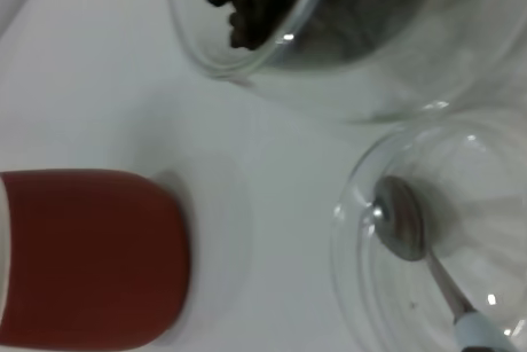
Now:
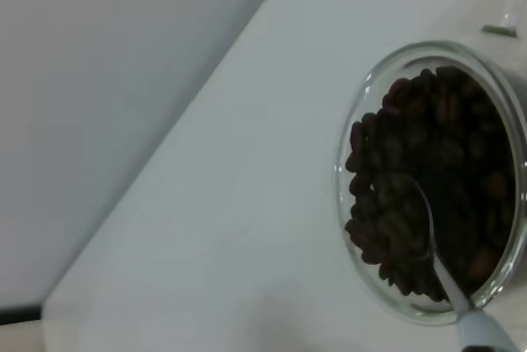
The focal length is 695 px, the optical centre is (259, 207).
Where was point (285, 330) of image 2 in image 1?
[161, 140]
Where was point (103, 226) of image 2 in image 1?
[14, 23]
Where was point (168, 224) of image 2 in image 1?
[73, 19]
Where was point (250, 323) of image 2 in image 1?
[130, 132]
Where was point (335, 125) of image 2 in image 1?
out of view
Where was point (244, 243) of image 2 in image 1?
[139, 40]
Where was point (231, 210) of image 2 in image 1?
[134, 1]
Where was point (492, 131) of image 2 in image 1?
out of view
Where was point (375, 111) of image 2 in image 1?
out of view
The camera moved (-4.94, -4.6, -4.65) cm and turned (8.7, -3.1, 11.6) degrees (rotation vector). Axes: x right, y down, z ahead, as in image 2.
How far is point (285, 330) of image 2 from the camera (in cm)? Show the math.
Same point in image 1: (161, 140)
Lens distortion: small
Without the rotation = (161, 140) rotated by (-8.7, 3.1, -11.6) degrees = (198, 262)
Shift in x = 198 - 285 = -87 px
Pixels from centre = 198 - 259 = -61 px
Depth = (focal length · move right - pixels from centre · move ahead) / shift = (695 · (-4.94) - (-61) · (-4.65)) / (-87) = (-3433.3 - 283.65) / (-87) = -3716.95 / (-87) = 42.7 cm
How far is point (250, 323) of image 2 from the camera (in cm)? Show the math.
Same point in image 1: (130, 132)
Lens distortion: small
Without the rotation = (130, 132) rotated by (-8.7, 3.1, -11.6) degrees = (167, 261)
Shift in x = 167 - 250 = -83 px
Pixels from centre = 167 - 259 = -92 px
Depth = (focal length · move right - pixels from centre · move ahead) / shift = (695 · (-4.94) - (-92) · (-4.65)) / (-83) = (-3433.3 - 427.8) / (-83) = -3861.1 / (-83) = 46.5 cm
